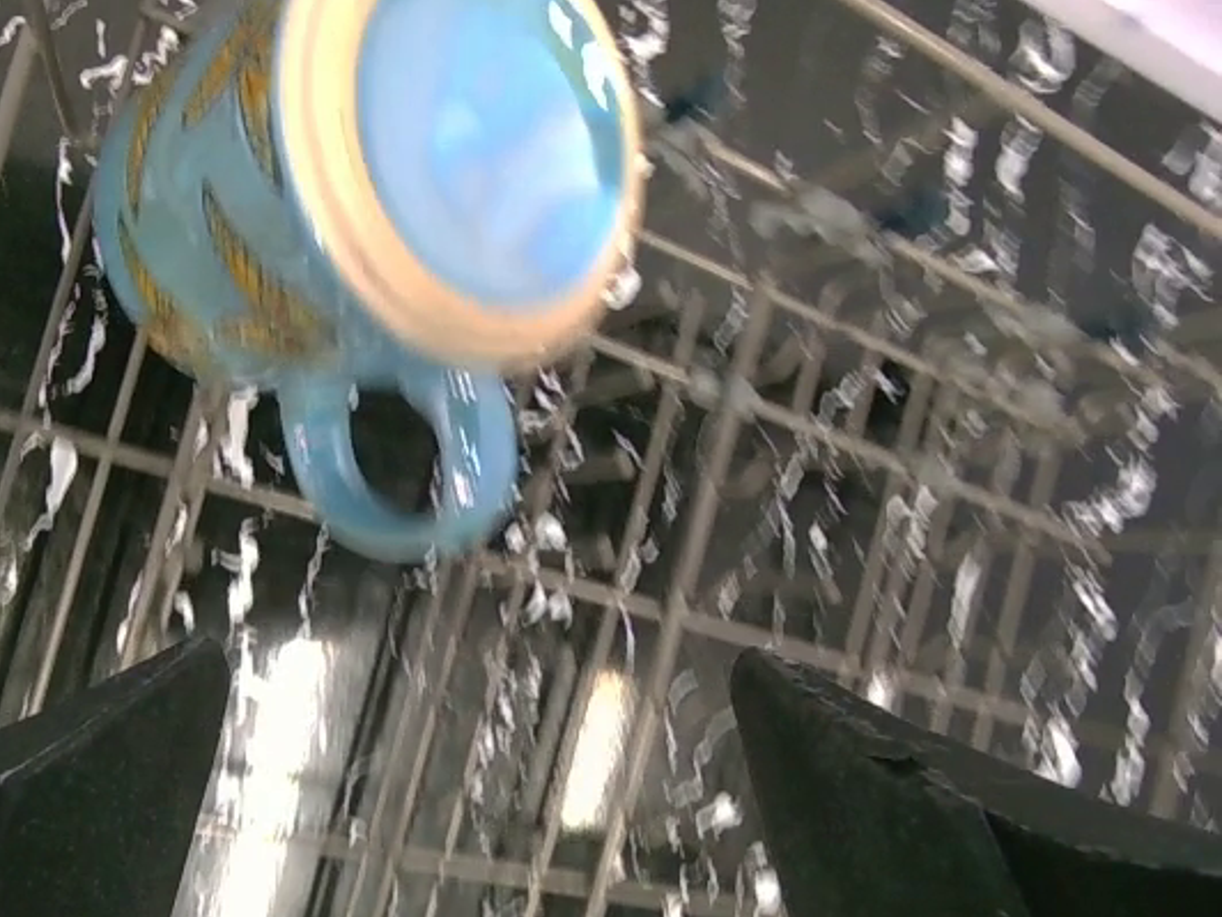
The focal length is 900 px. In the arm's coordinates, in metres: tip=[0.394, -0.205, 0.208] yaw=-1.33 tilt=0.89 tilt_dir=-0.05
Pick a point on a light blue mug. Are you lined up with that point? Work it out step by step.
Light blue mug: at (375, 185)
Spot straight below the gripper: (305, 591)
Offset right in the picture ≈ -0.018 m (measured parallel to the ground, though from here the point appears right of the landing spot)
Offset up in the picture ≈ 0.079 m
Picture right, in the arm's axes = (cos(yaw), sin(yaw)) = (cos(-1.33), sin(-1.33)) = (0.238, -0.971)
Picture up, in the arm's axes = (-sin(yaw), cos(yaw)) = (0.971, 0.238)
Move = offset right · picture right + offset up · picture up = -0.018 · (0.238, -0.971) + 0.079 · (0.971, 0.238) = (0.072, 0.036) m
Target = tip + move = (0.394, -0.205) + (0.072, 0.036) = (0.466, -0.169) m
Length of the move = √(0.072² + 0.036²) = 0.080 m
Lined up (within 0.02 m)? 0.080 ≥ 0.02, so no
